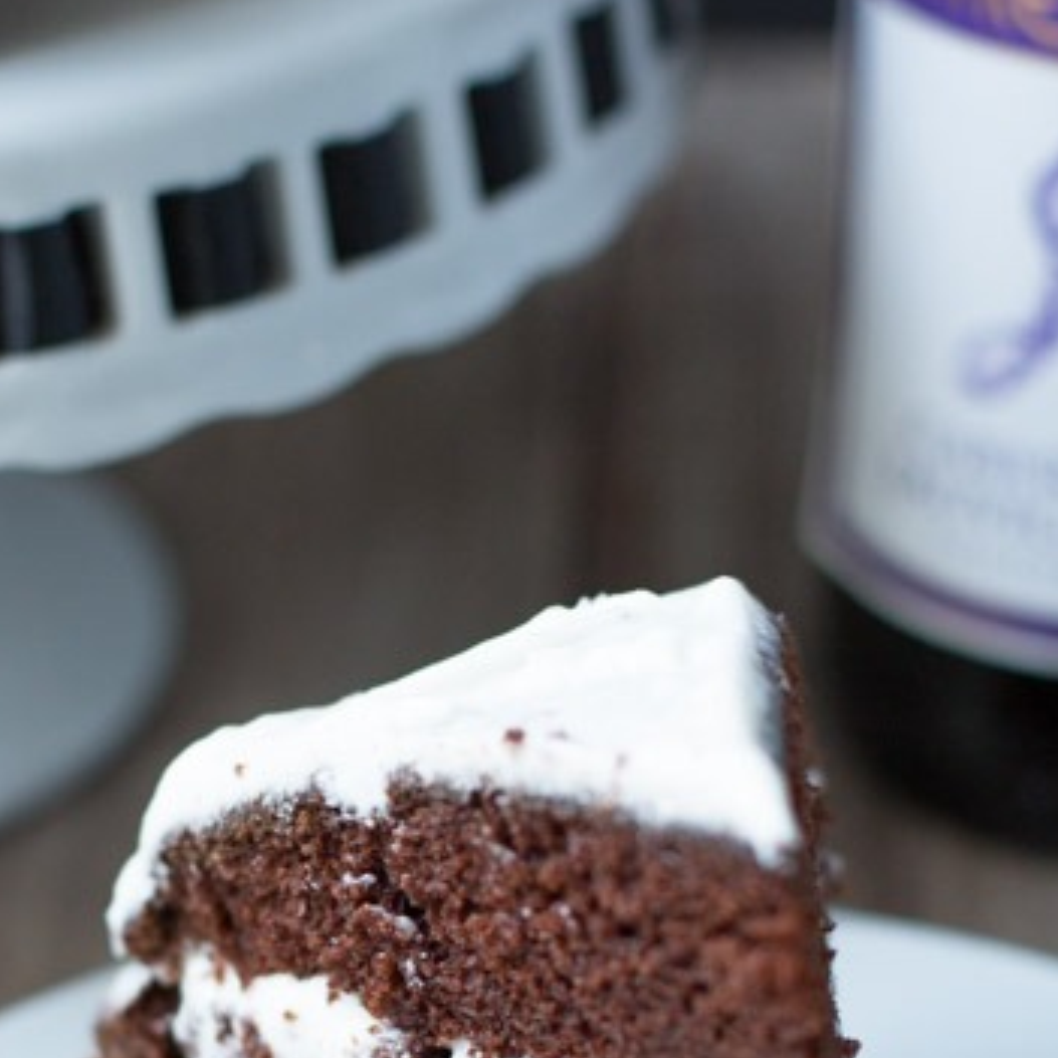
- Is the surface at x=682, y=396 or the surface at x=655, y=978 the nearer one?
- the surface at x=655, y=978
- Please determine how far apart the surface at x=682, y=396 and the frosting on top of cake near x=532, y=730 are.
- about 29.6 centimeters
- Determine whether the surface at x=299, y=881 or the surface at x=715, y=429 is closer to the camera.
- the surface at x=299, y=881
